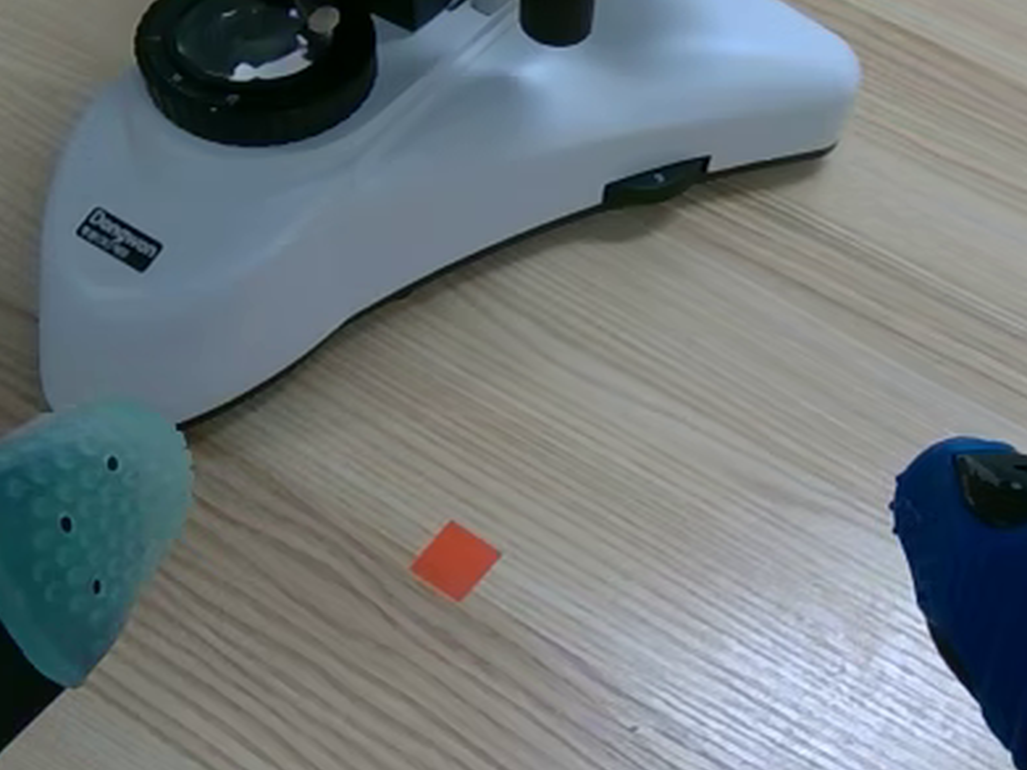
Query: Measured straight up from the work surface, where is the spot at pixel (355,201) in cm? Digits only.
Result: 5.9
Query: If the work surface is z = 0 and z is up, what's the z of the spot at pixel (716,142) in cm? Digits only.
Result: 2.8
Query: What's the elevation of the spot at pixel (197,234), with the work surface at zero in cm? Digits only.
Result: 6.1
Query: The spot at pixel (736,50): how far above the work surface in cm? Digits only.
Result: 5.2
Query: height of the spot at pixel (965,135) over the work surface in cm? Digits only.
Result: 0.0
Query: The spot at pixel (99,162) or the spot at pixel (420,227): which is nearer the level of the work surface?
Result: spot at pixel (420,227)
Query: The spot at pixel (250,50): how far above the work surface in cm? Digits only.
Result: 8.5
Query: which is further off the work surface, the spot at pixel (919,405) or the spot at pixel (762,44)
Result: spot at pixel (762,44)
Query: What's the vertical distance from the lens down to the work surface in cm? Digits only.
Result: 28.2
